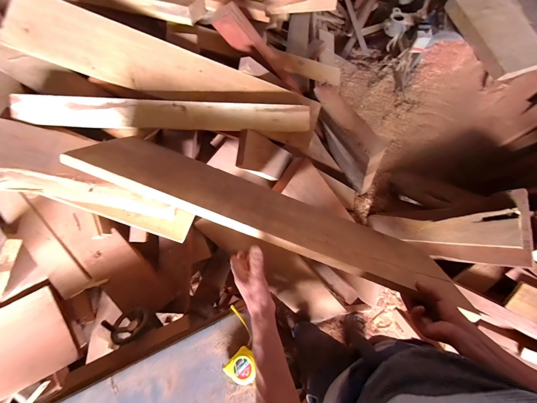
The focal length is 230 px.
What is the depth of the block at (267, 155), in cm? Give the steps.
Endpoints: (239, 135), (293, 157)
Actual span: about 20.6 cm
Span in pixels = sqrt((293 - 239)^2 + (157 - 135)^2) = 58 px
Distance = focal length * actual span / span in pixels = 230 * 20.6 / 58 = 81.7 cm
